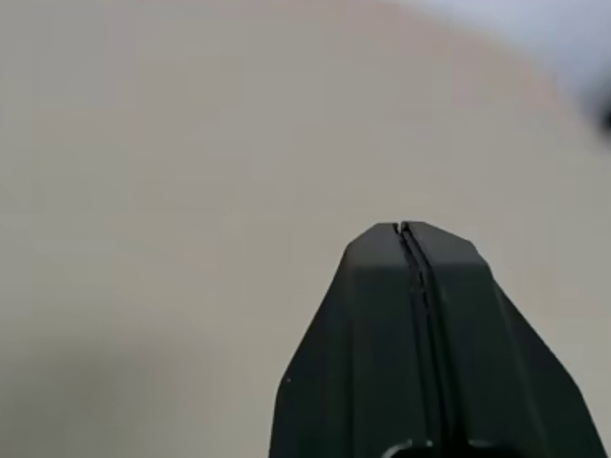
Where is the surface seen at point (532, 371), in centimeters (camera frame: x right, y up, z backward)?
(2.3, -1.4, -6.5)

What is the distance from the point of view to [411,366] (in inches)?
2.55

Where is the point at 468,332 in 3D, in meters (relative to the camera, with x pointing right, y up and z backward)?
(0.017, -0.011, -0.066)

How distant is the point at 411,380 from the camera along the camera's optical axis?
2.50 inches

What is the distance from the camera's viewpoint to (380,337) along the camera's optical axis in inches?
2.67

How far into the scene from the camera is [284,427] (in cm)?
6.5

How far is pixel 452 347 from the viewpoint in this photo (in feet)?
0.21

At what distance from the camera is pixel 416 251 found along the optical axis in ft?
0.26

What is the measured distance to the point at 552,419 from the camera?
61 millimetres

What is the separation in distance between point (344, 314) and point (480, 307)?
1.5cm

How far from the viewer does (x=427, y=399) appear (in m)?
0.06

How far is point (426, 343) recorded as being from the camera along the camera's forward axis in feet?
0.22

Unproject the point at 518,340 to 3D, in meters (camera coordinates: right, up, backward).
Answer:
(0.022, -0.012, -0.067)
